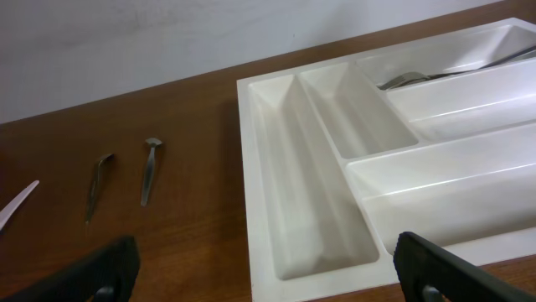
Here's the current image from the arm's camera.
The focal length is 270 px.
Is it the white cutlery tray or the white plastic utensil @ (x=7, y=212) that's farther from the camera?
The white plastic utensil is deeper.
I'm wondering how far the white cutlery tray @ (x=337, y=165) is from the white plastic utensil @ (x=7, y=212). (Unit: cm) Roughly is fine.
About 44 cm apart.
